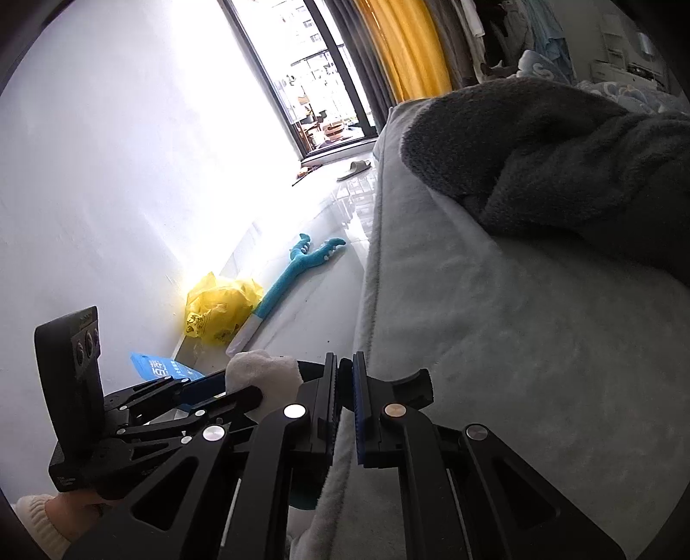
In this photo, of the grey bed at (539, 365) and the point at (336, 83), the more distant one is the point at (336, 83).
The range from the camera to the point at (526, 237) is 206 mm.
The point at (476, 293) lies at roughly 193 mm from the camera.
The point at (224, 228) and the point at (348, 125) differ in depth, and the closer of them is the point at (224, 228).
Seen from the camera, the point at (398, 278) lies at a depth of 245 mm.
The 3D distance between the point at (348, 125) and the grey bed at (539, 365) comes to 3091 mm.
